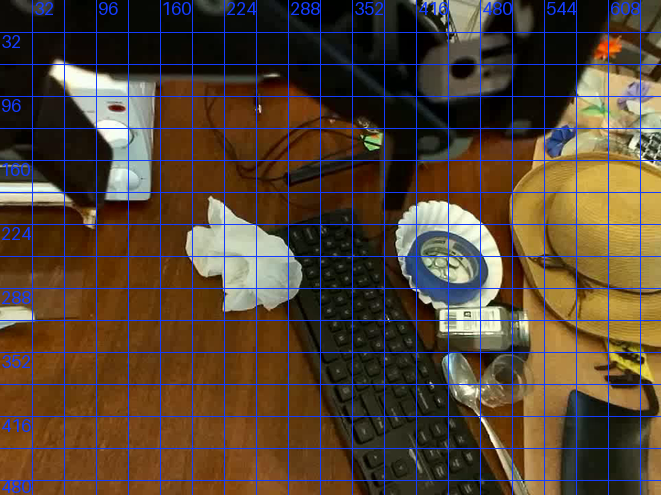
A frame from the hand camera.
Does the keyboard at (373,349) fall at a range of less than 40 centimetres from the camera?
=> No
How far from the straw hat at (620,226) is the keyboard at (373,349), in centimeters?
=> 35.6 centimetres
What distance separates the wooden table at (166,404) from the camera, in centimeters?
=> 54.4 centimetres
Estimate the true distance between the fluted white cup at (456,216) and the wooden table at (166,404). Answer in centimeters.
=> 44.5 centimetres
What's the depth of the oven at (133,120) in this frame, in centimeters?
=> 54.4 centimetres
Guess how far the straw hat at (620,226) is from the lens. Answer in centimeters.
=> 63.9 centimetres
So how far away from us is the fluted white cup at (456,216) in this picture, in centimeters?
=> 71.3 centimetres
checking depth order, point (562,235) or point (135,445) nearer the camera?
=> Point (135,445)
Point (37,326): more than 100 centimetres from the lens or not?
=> No
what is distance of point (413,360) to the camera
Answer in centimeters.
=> 59.6 centimetres
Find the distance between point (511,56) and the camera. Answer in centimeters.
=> 9.3 centimetres
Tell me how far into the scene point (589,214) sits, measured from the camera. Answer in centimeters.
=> 66.0 centimetres
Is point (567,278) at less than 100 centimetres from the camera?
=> Yes
